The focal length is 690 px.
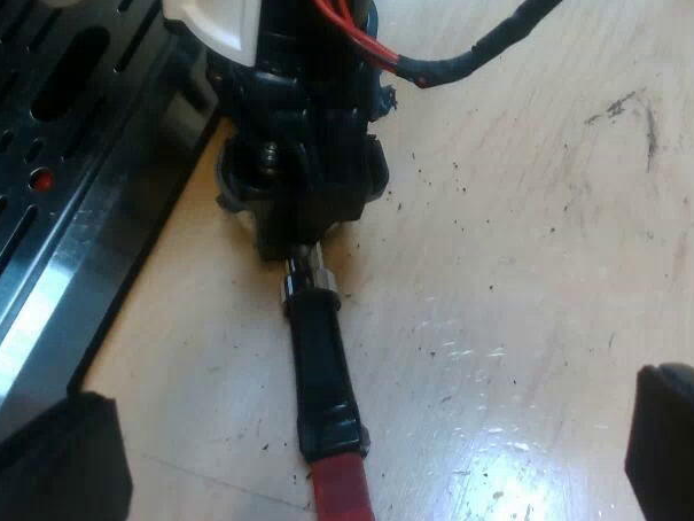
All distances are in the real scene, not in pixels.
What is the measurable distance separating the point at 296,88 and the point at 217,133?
0.142 metres

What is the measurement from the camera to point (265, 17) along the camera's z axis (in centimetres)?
22.3

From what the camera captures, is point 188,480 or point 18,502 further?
point 188,480

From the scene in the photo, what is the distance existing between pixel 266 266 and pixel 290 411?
0.234 ft

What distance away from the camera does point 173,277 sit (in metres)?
0.334

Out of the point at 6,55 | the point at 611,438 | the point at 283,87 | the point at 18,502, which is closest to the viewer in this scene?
the point at 18,502

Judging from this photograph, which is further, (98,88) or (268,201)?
(98,88)

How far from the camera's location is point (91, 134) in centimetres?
30.5

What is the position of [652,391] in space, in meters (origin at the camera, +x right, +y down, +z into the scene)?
(0.048, 0.021, 0.110)

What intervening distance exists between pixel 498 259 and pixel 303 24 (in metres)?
0.149

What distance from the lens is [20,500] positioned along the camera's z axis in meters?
0.087

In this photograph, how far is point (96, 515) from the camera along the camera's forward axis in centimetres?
10.7

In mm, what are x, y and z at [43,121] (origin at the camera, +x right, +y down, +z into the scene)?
(-133, -61, 309)

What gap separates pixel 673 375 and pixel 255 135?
172 millimetres

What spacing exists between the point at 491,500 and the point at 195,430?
12.8 centimetres

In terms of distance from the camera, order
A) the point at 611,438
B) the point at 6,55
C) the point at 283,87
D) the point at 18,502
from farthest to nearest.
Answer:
the point at 6,55, the point at 611,438, the point at 283,87, the point at 18,502

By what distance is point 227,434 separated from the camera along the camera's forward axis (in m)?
0.299

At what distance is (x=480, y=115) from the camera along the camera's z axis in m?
0.357

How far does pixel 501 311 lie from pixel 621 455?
76mm

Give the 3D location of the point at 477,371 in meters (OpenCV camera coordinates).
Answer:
(0.057, 0.048, 0.301)

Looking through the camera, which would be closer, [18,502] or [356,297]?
[18,502]

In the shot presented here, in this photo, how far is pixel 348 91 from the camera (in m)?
0.235

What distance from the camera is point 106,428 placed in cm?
11.2
